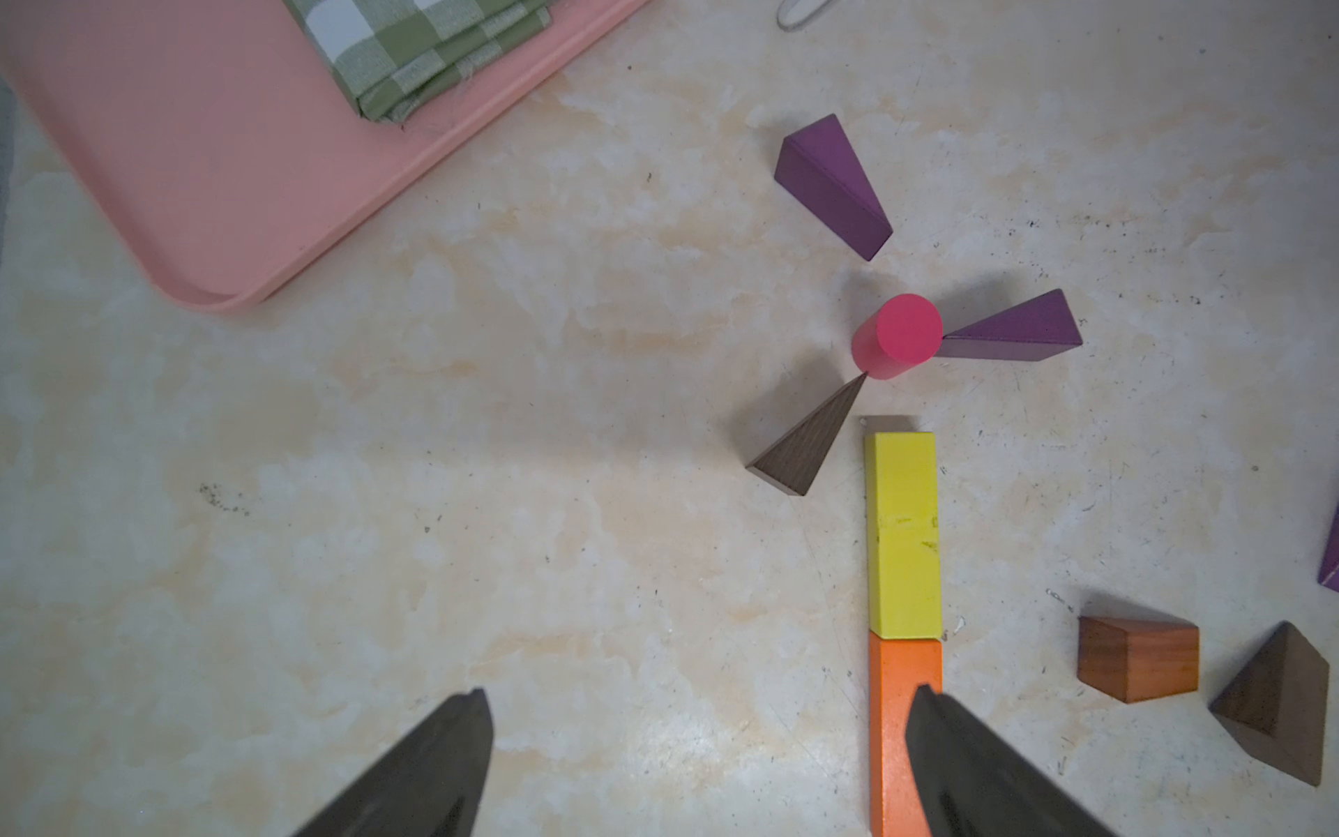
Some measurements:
Q1. Which of the yellow wooden bar @ [899, 475] or the purple block @ [820, 172] survives longer if the picture is cropped upward from its bottom?
A1. the purple block

Q2. If y counts upward from the bottom of the image, does min(y of the yellow wooden bar @ [899, 475], y of the orange bar @ [904, 660]) equal the y of the yellow wooden bar @ [899, 475]?
A2. no

Q3. With y measured downward from the top of the image, whose center has the higher y number, the purple block @ [820, 172] or the orange bar @ [904, 660]?
A3. the orange bar

